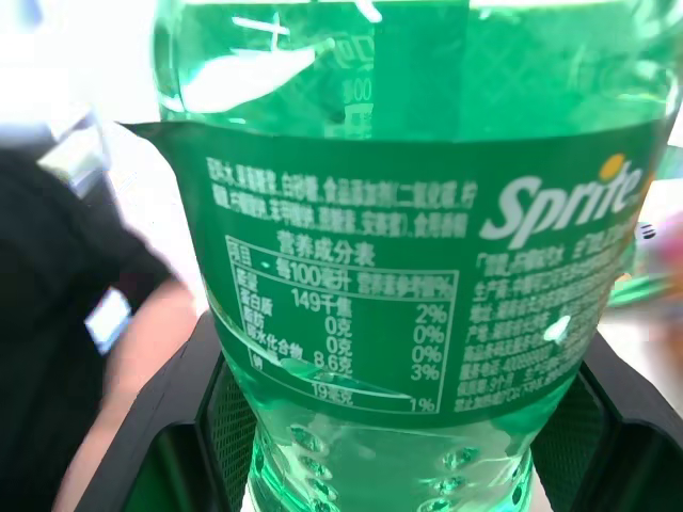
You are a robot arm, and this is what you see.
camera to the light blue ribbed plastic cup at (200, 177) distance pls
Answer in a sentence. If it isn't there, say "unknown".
unknown

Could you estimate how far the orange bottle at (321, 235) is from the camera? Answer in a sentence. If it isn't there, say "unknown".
unknown

How far is the bottle at (415, 277) from where the picture was taken? Tell me briefly. If it isn't there, say "unknown".
Somewhere near 58 mm.

